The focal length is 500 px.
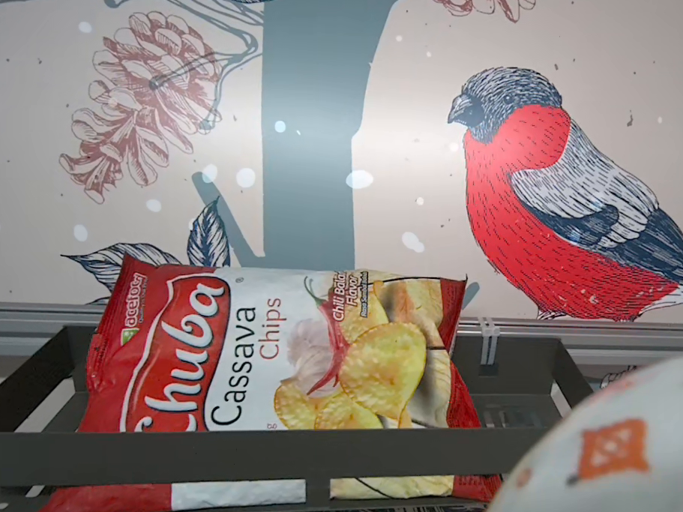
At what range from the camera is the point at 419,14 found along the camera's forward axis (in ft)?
1.669

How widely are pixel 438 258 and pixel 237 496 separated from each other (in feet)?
0.878

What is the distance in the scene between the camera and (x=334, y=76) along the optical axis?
1.673 ft

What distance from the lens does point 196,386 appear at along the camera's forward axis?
0.368m

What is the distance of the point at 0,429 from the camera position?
0.365 m

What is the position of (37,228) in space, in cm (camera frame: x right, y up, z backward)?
(-25.3, 2.1, -51.1)

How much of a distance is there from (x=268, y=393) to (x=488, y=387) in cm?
19.6

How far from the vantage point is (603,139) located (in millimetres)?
487

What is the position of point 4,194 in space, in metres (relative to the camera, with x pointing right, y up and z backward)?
(-0.278, 0.047, -0.513)

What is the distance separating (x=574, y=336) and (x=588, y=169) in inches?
6.79

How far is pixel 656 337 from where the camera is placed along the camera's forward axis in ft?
1.386

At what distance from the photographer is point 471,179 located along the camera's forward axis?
49.7cm

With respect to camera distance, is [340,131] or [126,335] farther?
[340,131]

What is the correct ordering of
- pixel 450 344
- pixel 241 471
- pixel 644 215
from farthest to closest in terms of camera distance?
pixel 644 215 > pixel 450 344 > pixel 241 471

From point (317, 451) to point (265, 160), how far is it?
278mm

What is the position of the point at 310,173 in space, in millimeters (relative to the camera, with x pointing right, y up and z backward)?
(-24, 73, -507)

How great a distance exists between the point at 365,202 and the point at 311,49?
14.5 centimetres

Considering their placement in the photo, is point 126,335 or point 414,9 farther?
point 414,9

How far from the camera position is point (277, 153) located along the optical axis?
20.03 inches

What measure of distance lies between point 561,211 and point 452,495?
294 millimetres

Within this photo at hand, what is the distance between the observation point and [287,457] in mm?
323

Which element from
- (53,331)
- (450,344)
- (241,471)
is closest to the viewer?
(241,471)

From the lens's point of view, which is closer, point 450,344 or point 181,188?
point 450,344
